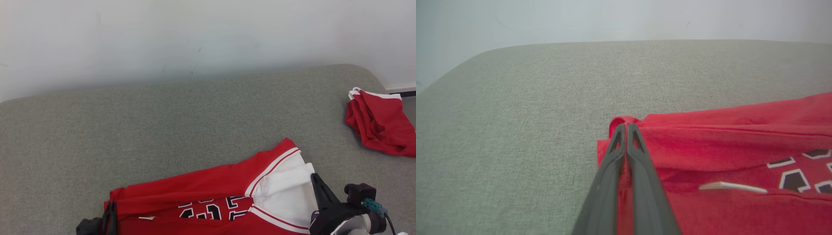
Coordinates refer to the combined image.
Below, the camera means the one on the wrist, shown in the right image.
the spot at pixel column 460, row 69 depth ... 28.2 centimeters.
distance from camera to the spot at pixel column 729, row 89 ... 20.3 centimeters.
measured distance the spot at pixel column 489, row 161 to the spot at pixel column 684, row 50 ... 33.2 centimeters.
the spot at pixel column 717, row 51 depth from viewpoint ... 29.0 centimeters.
